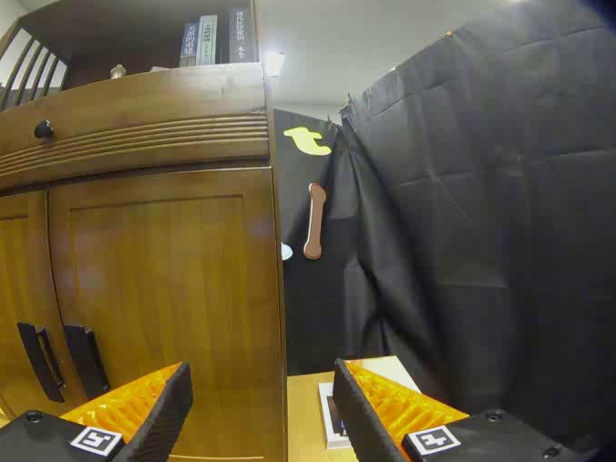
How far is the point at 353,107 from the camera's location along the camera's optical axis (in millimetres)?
1176

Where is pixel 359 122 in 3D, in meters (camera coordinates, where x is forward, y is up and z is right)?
(1.136, 0.512, 0.228)

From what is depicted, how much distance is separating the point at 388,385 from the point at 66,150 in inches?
16.40

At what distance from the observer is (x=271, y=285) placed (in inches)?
12.16

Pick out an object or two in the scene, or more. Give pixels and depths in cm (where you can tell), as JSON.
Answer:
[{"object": "brown wooden shoe cabinet", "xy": [116, 137], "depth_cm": 27.4}, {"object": "white card", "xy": [330, 419]}]

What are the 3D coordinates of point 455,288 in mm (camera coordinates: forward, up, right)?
(682, -161, 390)

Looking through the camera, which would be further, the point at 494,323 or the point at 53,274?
the point at 494,323

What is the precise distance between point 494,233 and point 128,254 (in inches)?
27.10

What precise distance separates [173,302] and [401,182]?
805mm

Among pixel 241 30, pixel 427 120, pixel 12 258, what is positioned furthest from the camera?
pixel 427 120

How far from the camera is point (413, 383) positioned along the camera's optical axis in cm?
54.7

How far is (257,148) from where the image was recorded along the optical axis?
0.303 m

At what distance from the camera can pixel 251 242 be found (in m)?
0.304

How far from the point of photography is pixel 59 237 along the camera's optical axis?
0.849 ft

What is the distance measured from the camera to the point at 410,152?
845 millimetres

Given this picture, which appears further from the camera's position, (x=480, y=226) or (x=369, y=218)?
(x=369, y=218)

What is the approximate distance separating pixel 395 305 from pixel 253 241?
0.750 meters

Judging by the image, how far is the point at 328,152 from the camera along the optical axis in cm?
133.1
